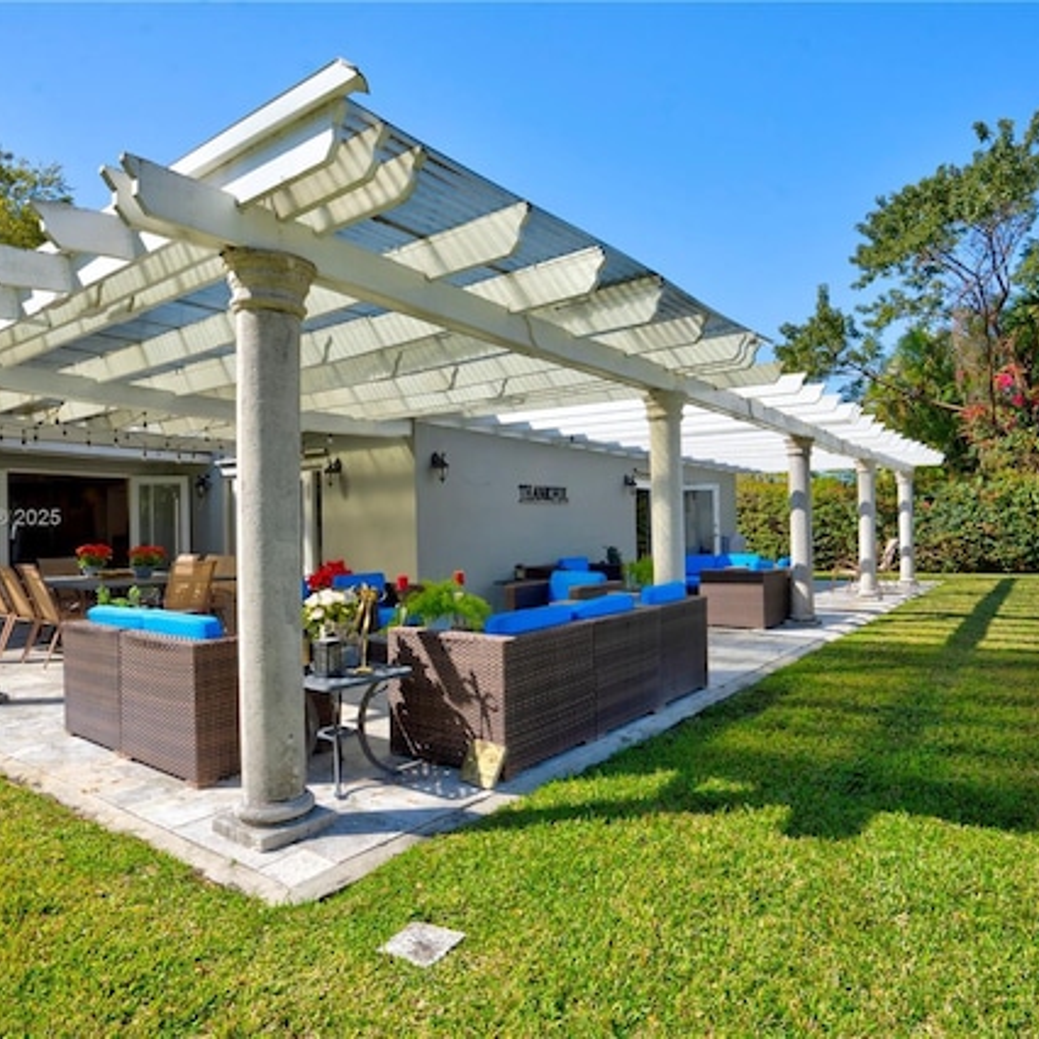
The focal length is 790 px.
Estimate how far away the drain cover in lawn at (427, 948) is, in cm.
278.0
